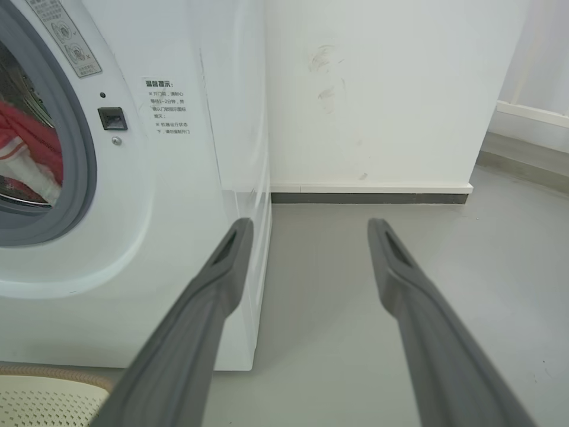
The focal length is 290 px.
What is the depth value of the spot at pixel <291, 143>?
912mm.

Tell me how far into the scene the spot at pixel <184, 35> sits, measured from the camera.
232mm.

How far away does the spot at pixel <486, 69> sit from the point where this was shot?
747mm.

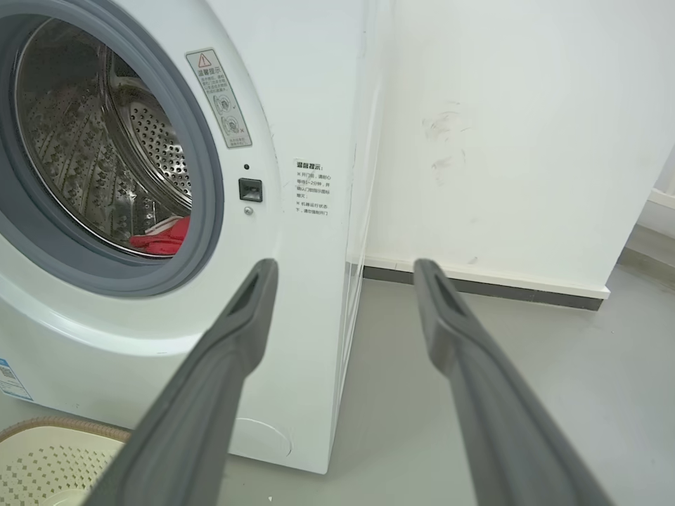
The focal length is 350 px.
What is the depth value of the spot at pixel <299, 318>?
383mm.

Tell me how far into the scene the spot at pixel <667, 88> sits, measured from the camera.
692mm.

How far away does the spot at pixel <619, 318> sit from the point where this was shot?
953mm.

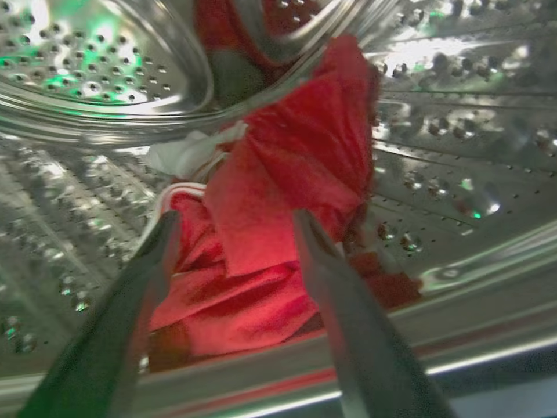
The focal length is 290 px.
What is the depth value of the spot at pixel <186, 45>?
290mm.

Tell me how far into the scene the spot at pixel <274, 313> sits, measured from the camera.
148mm.

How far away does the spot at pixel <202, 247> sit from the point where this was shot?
166mm.

